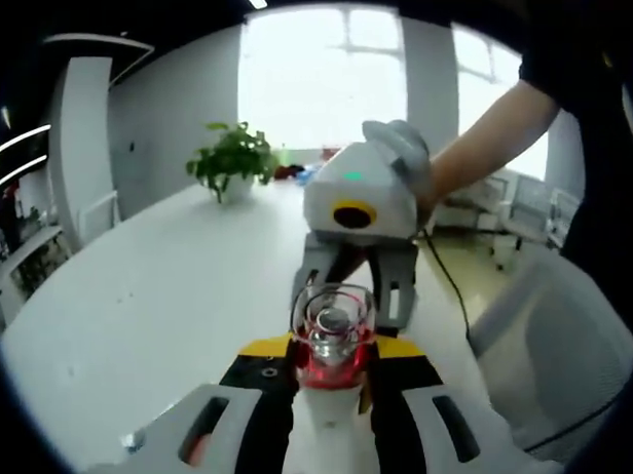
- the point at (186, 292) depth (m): 0.345
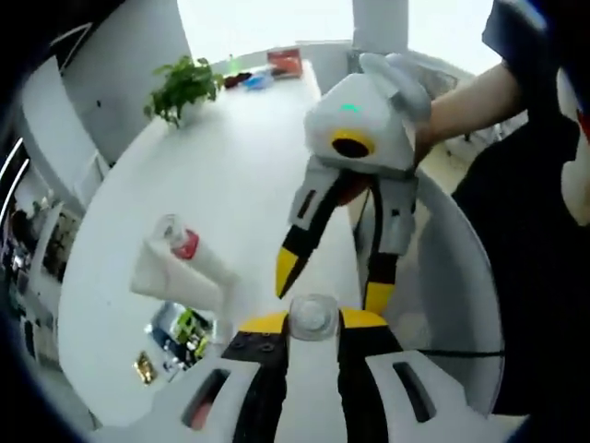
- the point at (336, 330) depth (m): 0.101
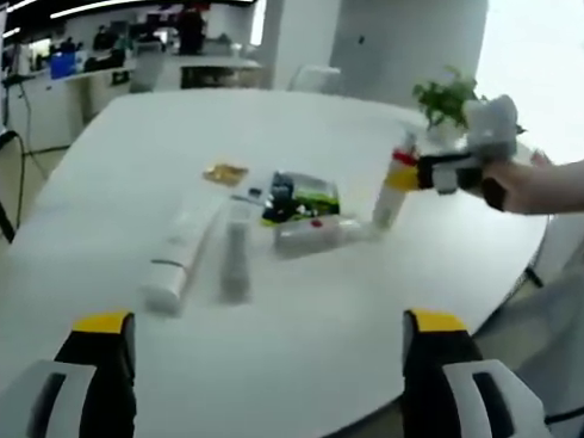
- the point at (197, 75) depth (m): 2.863
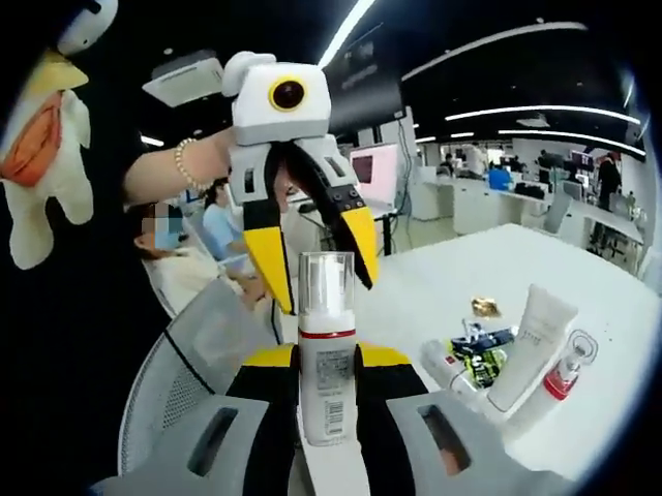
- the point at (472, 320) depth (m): 0.353
